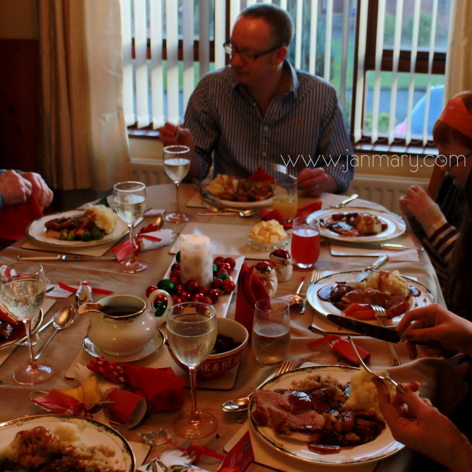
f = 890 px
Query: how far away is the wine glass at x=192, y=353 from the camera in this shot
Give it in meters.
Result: Its depth is about 1.34 meters.
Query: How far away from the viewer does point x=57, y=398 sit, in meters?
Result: It's about 1.40 meters away.
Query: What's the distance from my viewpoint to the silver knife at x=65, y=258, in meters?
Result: Maybe 1.99 meters.
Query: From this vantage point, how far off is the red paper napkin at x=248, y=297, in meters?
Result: That's 1.60 meters.
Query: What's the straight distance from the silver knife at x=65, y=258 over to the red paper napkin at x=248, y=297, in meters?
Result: Best guess: 0.54 meters.
